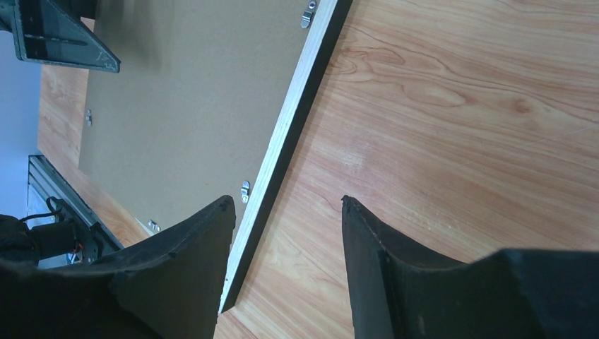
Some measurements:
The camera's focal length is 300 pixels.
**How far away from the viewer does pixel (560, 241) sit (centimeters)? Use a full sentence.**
From the lens, pixel (560, 241) is about 17.6 centimeters away.

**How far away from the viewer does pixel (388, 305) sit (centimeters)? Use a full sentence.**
From the lens, pixel (388, 305) is about 6.7 centimeters away.

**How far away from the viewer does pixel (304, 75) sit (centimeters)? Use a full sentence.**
From the lens, pixel (304, 75) is about 25.2 centimeters away.

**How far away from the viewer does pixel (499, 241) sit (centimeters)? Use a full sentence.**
From the lens, pixel (499, 241) is about 19.4 centimeters away.

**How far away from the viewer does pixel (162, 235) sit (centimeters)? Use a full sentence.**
From the lens, pixel (162, 235) is about 9.5 centimeters away.

